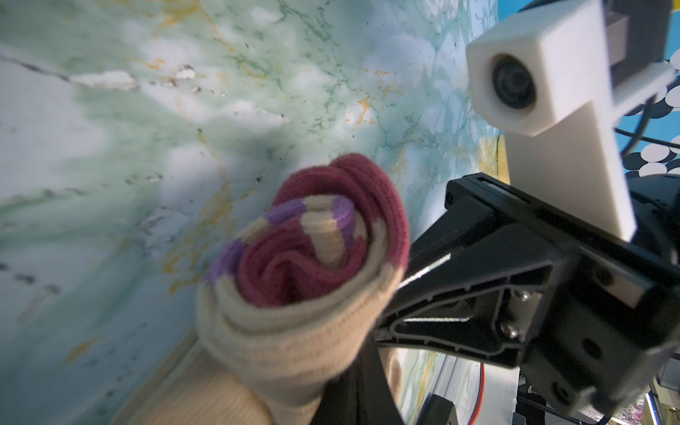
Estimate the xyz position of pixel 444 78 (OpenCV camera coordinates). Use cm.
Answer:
(8.8, -10.8, 23.3)

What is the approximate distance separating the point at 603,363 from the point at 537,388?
3.1 cm

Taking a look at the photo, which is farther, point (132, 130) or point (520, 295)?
point (520, 295)

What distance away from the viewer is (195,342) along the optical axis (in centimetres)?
7.1

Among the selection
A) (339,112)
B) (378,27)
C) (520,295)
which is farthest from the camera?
(378,27)

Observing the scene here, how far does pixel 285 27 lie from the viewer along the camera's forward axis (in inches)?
3.75

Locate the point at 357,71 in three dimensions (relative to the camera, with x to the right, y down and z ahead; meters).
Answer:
(0.002, -0.064, 0.130)

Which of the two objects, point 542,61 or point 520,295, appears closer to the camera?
point 542,61

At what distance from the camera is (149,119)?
6.3 centimetres

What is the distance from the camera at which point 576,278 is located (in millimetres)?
95

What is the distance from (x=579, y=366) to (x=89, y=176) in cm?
17.1

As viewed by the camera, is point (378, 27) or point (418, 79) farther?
point (418, 79)

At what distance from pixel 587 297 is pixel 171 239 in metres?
0.148

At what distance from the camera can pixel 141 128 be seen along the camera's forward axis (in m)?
0.062

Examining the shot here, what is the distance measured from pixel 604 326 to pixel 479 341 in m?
0.044

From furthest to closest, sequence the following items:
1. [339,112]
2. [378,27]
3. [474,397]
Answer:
[474,397] → [378,27] → [339,112]

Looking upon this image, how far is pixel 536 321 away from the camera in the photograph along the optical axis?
98 mm

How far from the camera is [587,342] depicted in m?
0.094

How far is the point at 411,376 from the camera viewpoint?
0.179 meters

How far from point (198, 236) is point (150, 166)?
0.072 feet

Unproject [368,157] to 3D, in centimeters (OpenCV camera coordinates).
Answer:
(0.9, -2.1, 13.9)

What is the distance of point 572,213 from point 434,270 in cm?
6.4

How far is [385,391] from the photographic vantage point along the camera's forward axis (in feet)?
0.202
